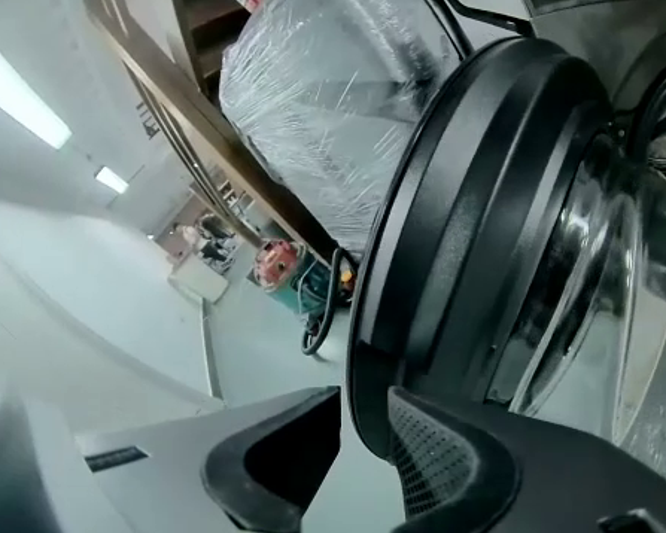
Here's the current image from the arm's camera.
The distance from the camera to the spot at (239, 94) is 0.58 m.
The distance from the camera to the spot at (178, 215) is 4.44 m.
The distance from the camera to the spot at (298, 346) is 1.23 m.
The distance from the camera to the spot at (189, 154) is 1.62 m.
